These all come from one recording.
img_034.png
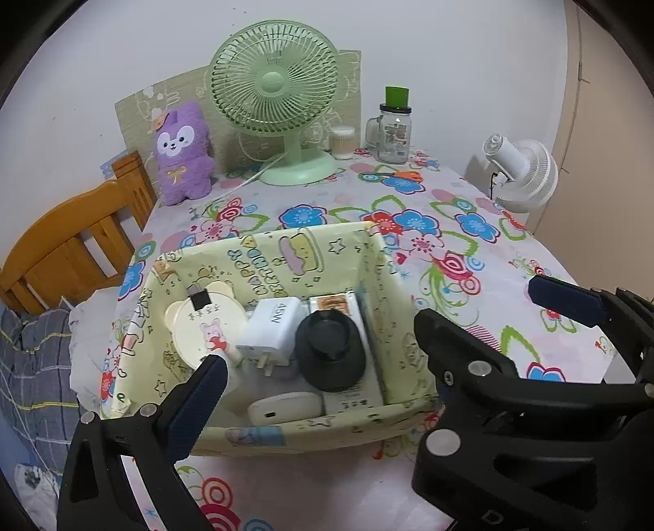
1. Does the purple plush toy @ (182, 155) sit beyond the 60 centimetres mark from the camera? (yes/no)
no
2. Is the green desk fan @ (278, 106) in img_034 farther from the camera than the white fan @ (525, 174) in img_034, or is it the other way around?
white fan
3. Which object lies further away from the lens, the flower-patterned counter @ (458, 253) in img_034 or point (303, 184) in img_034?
point (303, 184) in img_034
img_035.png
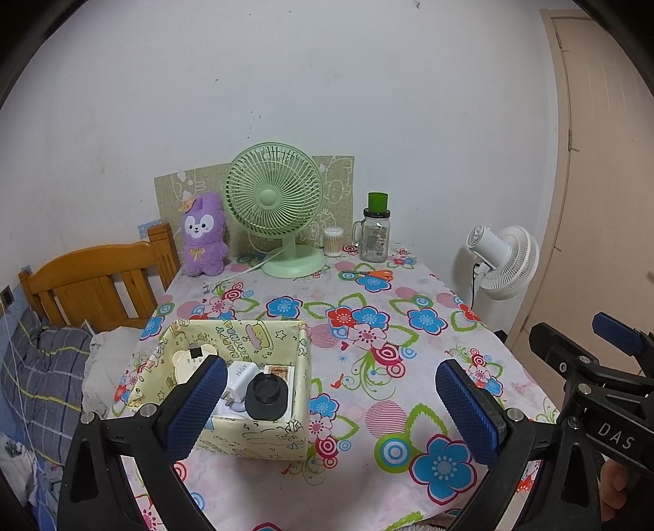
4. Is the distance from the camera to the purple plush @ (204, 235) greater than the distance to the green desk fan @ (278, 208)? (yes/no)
yes
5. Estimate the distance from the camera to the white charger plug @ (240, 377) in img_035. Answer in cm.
29.8
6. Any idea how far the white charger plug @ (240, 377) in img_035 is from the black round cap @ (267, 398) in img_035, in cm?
4.9
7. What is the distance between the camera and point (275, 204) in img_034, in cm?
41.3
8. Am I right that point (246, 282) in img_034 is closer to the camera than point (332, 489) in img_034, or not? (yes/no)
no
